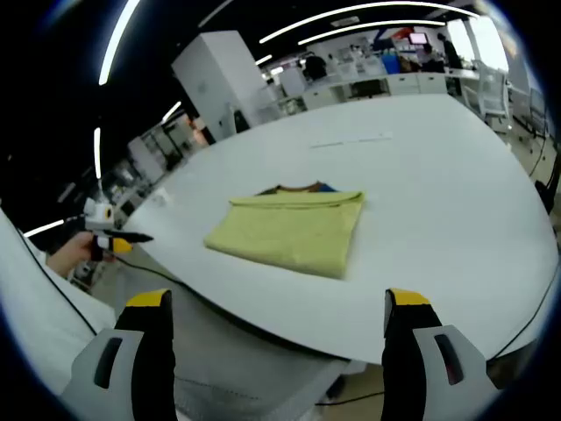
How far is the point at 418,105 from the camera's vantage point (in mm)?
569

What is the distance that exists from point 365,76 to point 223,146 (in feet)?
6.388

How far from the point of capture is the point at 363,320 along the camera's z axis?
190mm

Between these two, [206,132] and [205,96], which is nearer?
[205,96]

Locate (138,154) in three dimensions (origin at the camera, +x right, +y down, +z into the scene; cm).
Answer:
(-516.5, -209.6, 525.1)

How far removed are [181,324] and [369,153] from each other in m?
0.630

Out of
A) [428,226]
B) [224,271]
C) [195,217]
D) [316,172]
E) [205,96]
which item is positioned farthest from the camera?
[205,96]

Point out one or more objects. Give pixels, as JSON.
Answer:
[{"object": "table", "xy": [437, 175]}]

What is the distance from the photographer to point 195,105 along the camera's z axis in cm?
295.4

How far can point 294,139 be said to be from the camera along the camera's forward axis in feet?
2.544

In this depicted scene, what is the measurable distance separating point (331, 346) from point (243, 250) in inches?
9.97

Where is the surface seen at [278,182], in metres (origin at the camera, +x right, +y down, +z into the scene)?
(0.002, -0.084, 0.547)

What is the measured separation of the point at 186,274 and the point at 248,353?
0.268m

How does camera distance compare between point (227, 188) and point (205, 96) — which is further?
point (205, 96)

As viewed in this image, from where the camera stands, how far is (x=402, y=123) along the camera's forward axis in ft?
1.653

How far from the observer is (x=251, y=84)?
2.713 m

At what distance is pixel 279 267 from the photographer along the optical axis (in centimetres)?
31.9

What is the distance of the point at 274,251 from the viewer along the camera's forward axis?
1.093 ft
